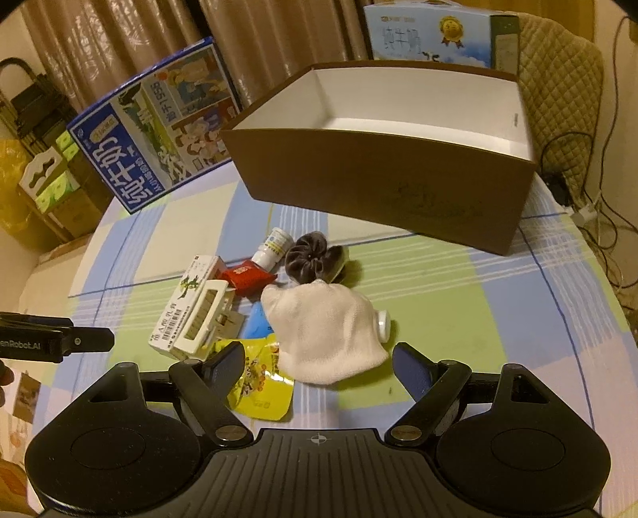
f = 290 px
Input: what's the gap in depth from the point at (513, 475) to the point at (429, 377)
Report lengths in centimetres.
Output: ~5.6 cm
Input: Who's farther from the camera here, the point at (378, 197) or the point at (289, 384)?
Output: The point at (378, 197)
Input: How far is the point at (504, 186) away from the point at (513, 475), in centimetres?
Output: ~23.2 cm
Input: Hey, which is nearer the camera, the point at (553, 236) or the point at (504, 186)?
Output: The point at (504, 186)
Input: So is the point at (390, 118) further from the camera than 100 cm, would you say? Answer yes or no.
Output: No
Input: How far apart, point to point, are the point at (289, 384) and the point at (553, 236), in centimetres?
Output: ~32.4 cm
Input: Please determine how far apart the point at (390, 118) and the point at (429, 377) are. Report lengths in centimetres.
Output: ~47.2 cm
